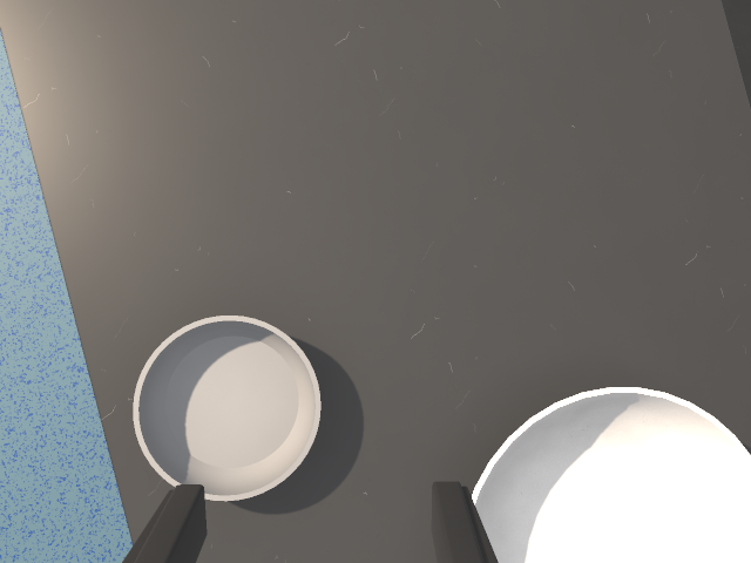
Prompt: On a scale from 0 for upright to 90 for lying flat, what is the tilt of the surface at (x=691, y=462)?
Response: About 40°.

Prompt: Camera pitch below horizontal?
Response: About 82°.

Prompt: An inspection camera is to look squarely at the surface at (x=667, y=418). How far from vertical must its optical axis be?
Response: About 58°.

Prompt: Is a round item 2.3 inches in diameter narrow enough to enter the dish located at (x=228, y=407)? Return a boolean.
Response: True

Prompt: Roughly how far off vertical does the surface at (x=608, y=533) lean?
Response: About 90°.

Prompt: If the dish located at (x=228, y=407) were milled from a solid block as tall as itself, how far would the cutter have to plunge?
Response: About 0.9 inches.

